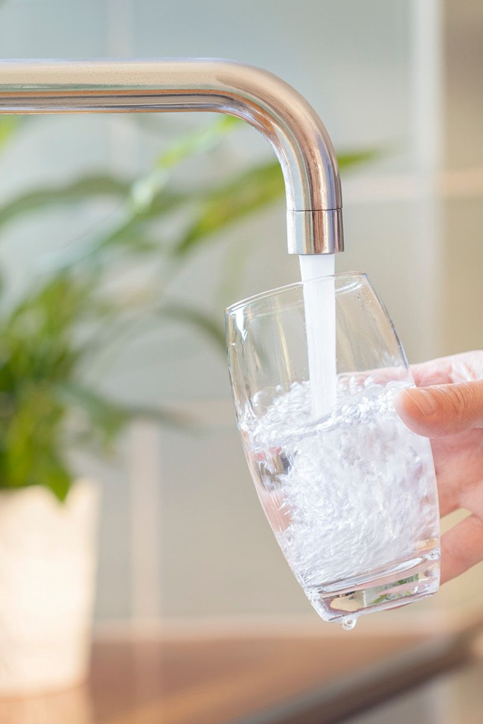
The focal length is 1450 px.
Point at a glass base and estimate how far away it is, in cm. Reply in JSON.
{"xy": [378, 589], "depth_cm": 46.8}
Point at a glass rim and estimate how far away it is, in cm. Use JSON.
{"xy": [293, 286], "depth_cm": 45.1}
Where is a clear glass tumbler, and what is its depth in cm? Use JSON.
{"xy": [336, 444], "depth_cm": 44.5}
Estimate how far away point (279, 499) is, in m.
0.467
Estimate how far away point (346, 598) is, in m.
0.467
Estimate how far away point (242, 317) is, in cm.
46.5
